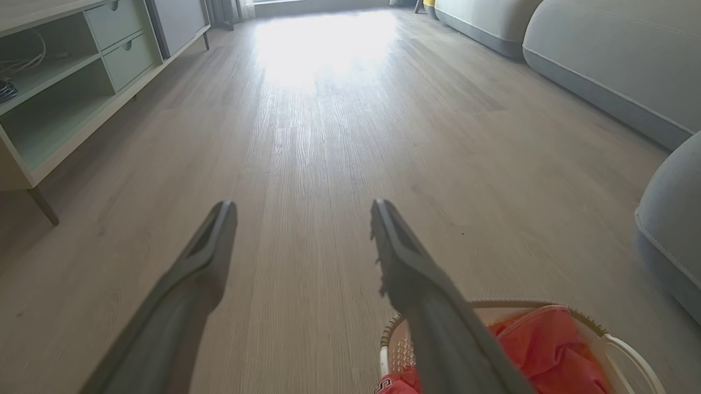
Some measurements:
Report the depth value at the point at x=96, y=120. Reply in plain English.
100.4 cm or so.
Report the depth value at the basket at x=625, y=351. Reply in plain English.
Approximately 43.7 cm.
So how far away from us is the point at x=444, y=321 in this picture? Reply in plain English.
It's 7.5 cm away.
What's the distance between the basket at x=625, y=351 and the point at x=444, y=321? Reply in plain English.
Close to 49.9 cm.
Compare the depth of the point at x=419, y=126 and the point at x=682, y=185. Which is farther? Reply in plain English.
The point at x=419, y=126, it's more distant.
